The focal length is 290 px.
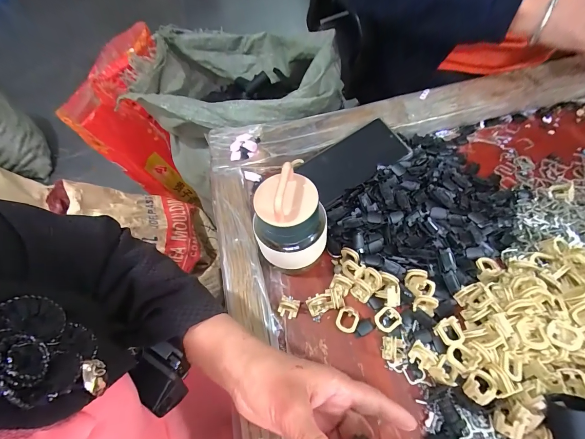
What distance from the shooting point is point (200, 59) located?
0.75m

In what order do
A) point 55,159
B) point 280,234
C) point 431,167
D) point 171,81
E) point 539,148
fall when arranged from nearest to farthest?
point 280,234 → point 431,167 → point 539,148 → point 171,81 → point 55,159

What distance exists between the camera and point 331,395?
8.02 inches

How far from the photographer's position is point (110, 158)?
737mm

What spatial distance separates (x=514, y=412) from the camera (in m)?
0.24

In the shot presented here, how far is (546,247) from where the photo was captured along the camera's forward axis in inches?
12.24

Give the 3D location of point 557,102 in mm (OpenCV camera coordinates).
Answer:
(397, -176, 434)

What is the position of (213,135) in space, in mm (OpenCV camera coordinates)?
(-124, -133, 455)

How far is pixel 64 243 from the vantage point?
0.23 meters

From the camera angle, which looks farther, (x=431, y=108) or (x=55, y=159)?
(x=55, y=159)

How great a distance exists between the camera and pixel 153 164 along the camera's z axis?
80.5 centimetres

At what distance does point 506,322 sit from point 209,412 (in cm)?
30.6

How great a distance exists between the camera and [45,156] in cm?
156.5

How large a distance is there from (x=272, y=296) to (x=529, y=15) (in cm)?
44.4

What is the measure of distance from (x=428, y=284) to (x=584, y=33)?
32.0 cm

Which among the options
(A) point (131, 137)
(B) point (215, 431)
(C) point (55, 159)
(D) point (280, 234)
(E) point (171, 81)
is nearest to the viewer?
(D) point (280, 234)

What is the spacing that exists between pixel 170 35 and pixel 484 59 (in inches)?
26.09

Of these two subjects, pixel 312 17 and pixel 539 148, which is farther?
pixel 312 17

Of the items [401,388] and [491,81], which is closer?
[401,388]

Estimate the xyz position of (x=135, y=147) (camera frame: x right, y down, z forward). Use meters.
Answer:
(-0.400, -0.183, 0.736)

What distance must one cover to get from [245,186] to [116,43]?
2.268ft

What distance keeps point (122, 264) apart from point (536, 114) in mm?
579

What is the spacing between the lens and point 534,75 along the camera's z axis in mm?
424
